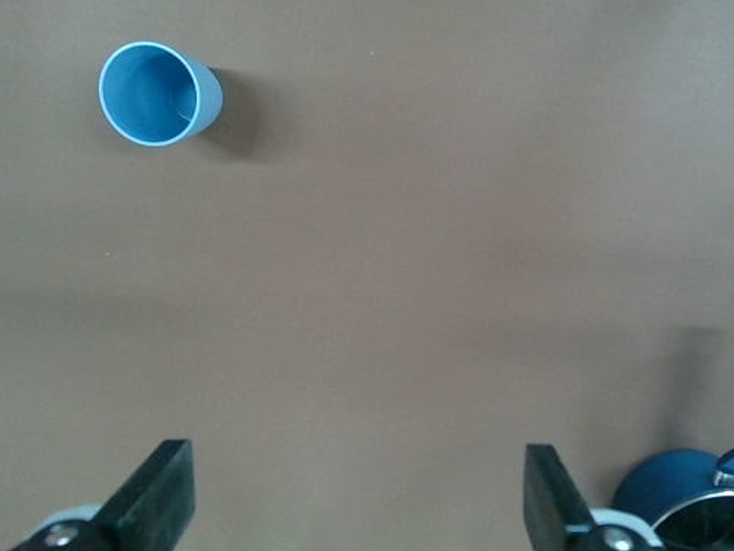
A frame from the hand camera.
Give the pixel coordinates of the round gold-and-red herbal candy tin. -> not in the image
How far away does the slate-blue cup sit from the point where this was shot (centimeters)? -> ~52.0cm
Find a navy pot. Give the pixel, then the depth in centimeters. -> x=711, y=505, 54.8cm
